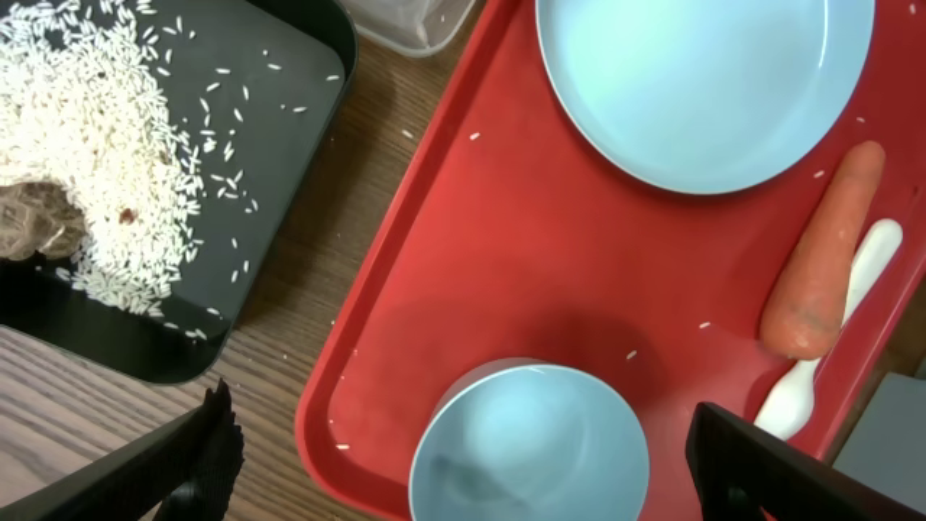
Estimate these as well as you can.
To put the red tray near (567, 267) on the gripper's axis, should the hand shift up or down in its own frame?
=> Down
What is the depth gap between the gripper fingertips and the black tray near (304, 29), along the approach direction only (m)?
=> 0.185 m
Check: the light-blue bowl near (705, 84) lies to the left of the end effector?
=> No
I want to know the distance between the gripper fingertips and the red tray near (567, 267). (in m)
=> 0.182 m
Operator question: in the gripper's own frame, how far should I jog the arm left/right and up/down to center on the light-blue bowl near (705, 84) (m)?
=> Right: 0.135 m, up: 0.047 m
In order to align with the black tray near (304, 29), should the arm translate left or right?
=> Left
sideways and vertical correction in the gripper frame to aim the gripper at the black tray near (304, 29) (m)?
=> Left: 0.078 m, up: 0.074 m
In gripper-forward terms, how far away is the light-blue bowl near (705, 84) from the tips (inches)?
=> 8.2 in
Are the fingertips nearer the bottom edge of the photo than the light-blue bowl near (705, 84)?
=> Yes
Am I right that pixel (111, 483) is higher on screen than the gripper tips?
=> No
